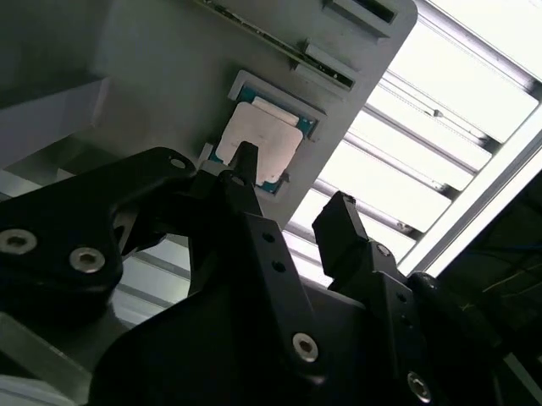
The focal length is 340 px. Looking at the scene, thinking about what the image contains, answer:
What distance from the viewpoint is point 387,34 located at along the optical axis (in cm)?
16.4

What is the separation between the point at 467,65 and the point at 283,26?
4.46 inches

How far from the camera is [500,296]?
1322 mm

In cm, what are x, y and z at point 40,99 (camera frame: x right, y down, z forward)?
(-9.8, -4.4, 14.2)

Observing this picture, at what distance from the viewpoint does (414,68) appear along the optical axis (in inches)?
7.86

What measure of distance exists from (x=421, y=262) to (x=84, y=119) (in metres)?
0.257

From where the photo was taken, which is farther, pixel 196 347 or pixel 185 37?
pixel 185 37

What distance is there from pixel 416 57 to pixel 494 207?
0.407ft

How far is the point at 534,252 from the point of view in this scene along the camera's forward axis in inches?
47.21

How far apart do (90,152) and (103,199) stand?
16.2cm

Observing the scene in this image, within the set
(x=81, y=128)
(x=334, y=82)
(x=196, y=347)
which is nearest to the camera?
(x=196, y=347)

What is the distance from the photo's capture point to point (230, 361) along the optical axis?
0.063 metres

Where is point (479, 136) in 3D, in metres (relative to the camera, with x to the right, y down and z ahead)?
(0.139, -0.043, 0.219)

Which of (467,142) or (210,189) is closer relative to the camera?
(210,189)

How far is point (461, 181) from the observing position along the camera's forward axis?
233 millimetres

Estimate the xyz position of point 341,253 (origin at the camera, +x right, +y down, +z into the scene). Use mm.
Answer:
(28, 20, 129)

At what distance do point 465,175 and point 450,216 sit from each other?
1.28 inches

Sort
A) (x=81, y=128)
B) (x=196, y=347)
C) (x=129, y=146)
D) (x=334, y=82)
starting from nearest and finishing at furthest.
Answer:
(x=196, y=347) → (x=334, y=82) → (x=81, y=128) → (x=129, y=146)

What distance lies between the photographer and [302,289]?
7.6cm

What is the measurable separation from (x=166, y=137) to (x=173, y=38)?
5.8 centimetres

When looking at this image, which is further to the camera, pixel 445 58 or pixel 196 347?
pixel 445 58

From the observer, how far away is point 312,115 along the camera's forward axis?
0.638 feet

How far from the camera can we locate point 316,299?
0.084 metres
